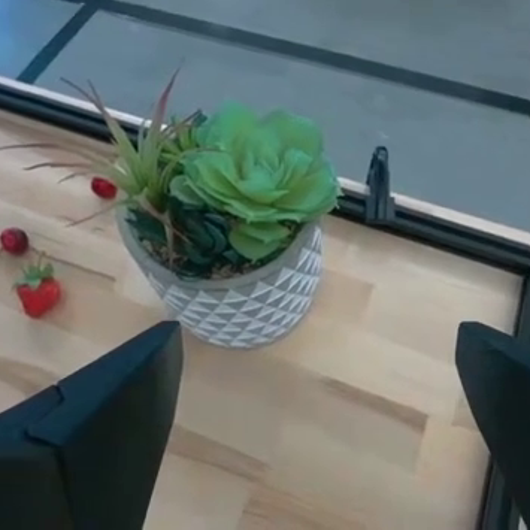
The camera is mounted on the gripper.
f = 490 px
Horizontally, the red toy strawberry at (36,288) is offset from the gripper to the left.
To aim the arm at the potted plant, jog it 0.046 m to the left and 0.002 m up.
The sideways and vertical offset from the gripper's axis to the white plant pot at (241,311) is 0.040 m to the left and 0.084 m down.
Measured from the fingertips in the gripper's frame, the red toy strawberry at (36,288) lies 0.212 m to the left, 0.103 m down and 0.260 m forward.
